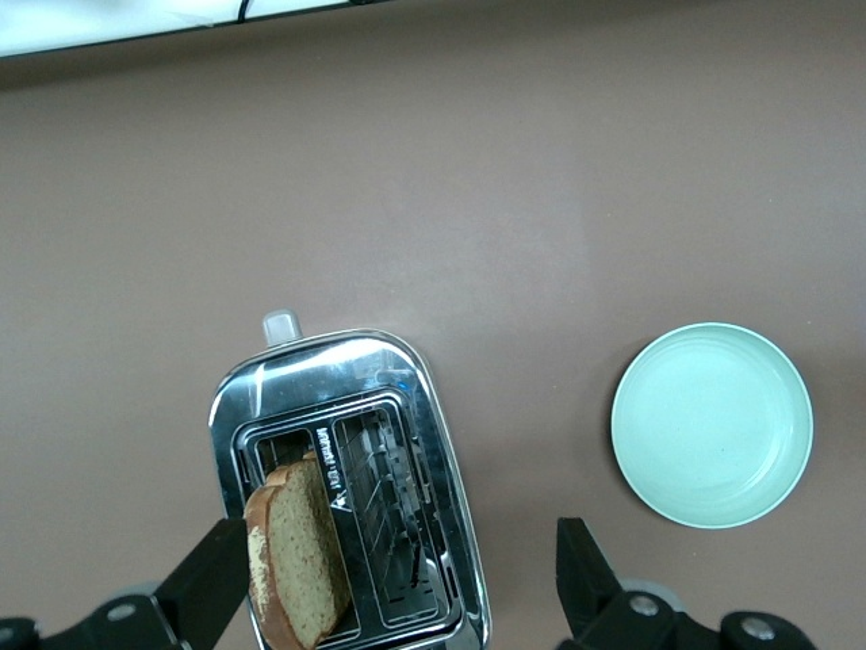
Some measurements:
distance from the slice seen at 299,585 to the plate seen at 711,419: 0.418 m
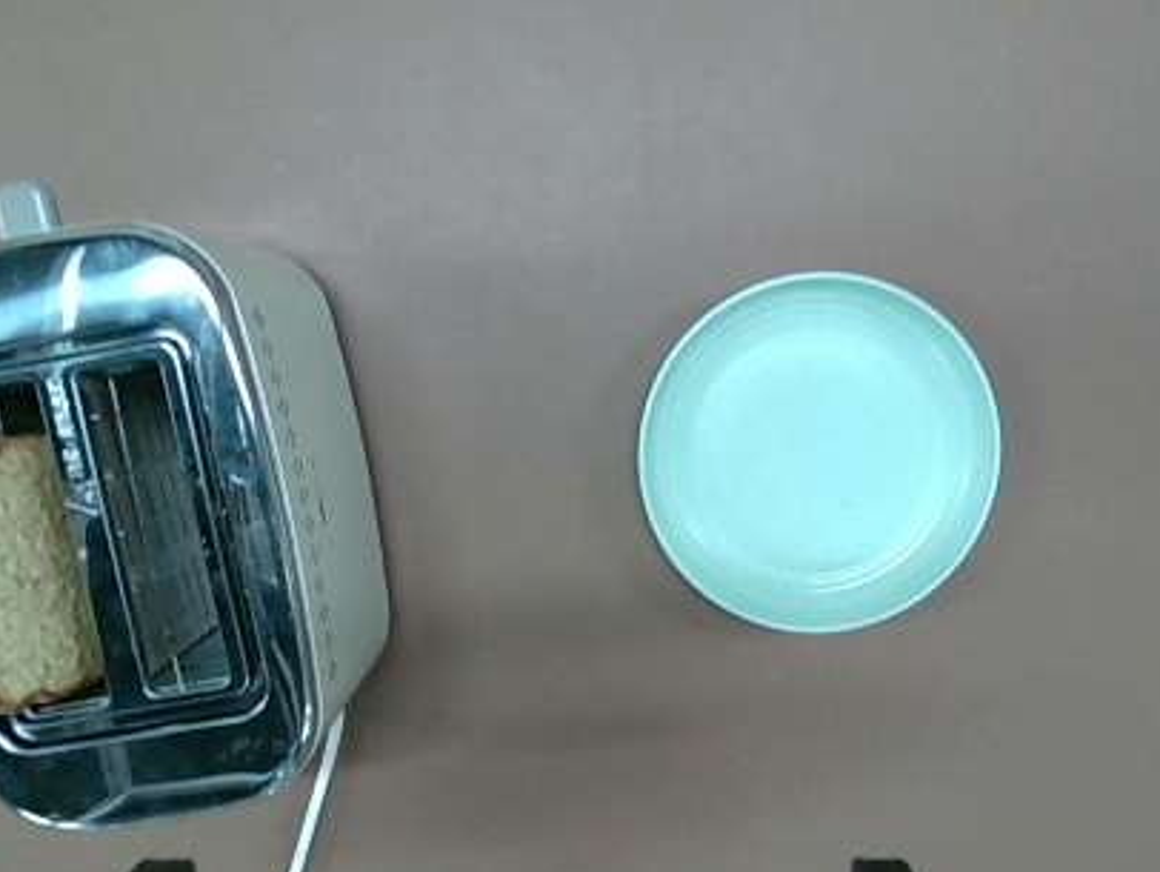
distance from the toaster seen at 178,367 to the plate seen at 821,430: 0.344 m
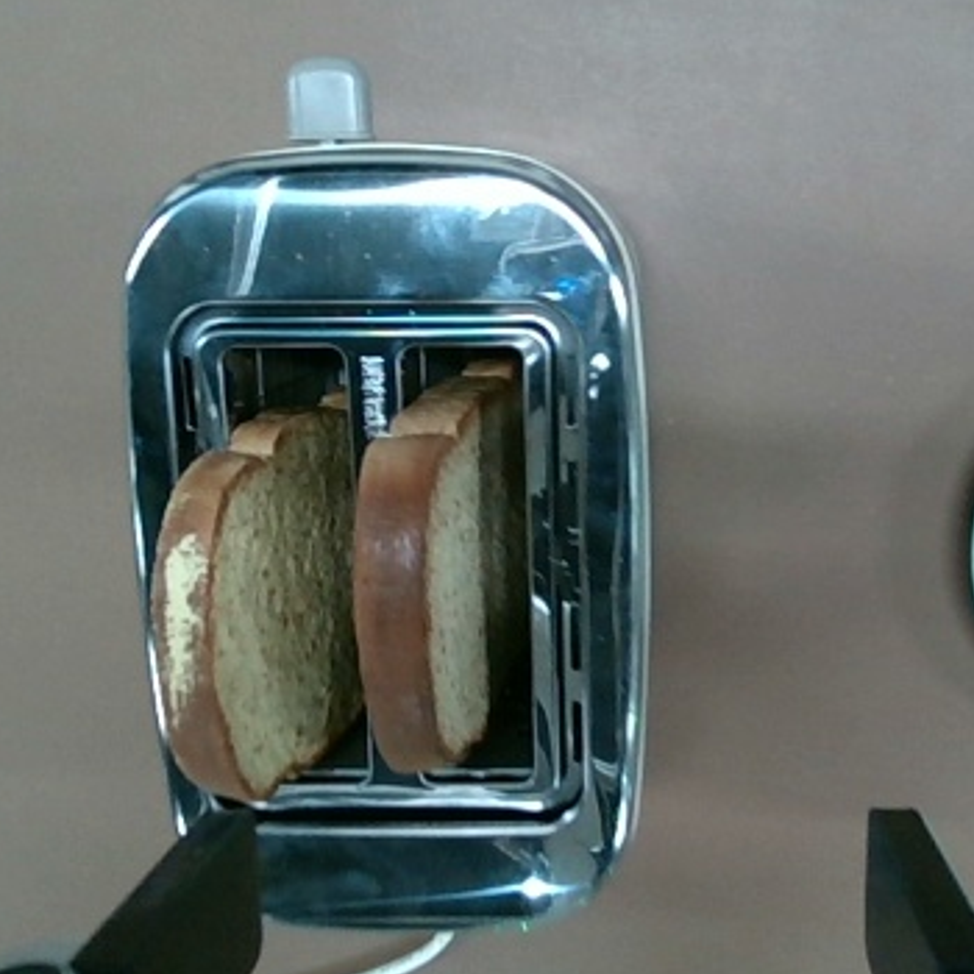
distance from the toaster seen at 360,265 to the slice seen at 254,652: 0.112 m
